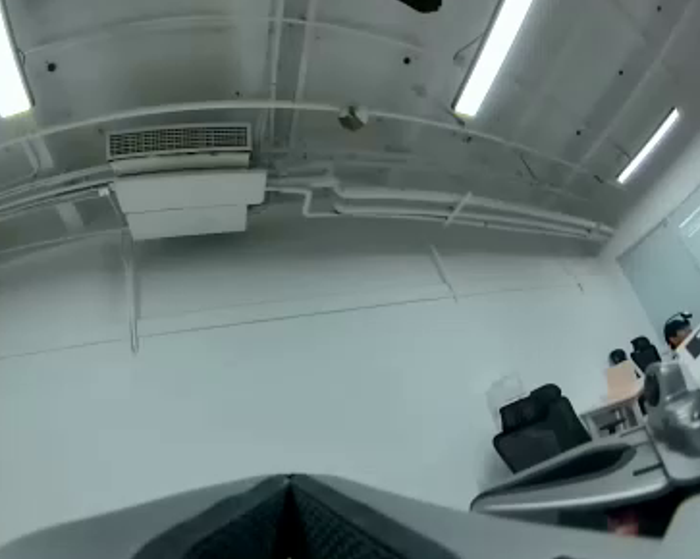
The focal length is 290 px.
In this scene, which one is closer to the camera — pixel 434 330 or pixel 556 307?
pixel 434 330

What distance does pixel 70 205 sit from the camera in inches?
57.67

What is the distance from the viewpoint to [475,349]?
222.3cm

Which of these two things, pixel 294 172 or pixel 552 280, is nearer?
pixel 294 172

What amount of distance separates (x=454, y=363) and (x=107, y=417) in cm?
227.9

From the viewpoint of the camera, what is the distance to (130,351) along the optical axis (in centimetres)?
134.7

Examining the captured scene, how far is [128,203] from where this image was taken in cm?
141.8

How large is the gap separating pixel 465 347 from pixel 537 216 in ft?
5.954

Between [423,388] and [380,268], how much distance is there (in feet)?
3.241

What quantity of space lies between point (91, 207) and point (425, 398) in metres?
2.769

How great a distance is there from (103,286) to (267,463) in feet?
5.187

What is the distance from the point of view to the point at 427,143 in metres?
2.893

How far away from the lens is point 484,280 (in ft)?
9.144

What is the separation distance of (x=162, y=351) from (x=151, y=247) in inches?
34.17

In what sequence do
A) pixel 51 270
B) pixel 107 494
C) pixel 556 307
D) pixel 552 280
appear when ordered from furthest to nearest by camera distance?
pixel 552 280 → pixel 556 307 → pixel 51 270 → pixel 107 494

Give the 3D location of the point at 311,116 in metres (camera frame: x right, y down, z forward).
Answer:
(-0.249, -1.241, 2.128)

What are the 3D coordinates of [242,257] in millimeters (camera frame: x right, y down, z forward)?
(-771, -179, 2026)

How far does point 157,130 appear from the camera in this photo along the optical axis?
1.313m

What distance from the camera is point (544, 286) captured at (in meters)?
3.166

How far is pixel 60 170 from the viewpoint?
1.278 meters

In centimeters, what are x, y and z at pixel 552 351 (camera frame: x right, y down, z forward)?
(197.3, 60.7, 258.1)

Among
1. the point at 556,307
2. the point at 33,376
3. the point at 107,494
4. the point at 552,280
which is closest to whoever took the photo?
the point at 107,494

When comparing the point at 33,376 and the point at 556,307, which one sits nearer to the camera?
the point at 33,376
